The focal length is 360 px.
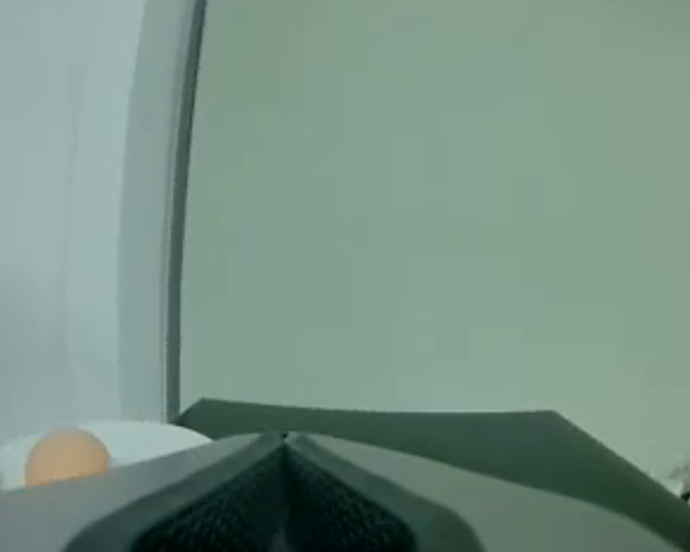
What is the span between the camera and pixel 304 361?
0.67 meters

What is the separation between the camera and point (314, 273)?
0.69m

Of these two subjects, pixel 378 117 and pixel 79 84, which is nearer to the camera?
pixel 79 84

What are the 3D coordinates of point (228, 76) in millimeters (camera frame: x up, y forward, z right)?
(424, 666, -236)

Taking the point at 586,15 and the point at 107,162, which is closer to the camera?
the point at 107,162

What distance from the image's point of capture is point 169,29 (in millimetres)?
557

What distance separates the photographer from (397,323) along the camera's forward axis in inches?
27.63

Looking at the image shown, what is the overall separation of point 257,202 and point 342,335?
1.004ft

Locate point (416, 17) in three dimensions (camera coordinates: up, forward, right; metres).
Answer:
(0.569, 0.695, 0.176)

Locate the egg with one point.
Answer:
(67,458)

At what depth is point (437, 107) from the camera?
703 mm

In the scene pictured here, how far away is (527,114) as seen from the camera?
2.368ft

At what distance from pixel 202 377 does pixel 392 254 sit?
0.44 meters

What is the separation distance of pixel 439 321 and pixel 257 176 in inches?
18.08

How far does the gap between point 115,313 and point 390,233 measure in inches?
19.99

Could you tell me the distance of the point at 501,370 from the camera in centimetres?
71.7

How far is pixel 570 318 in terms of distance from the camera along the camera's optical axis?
741 mm
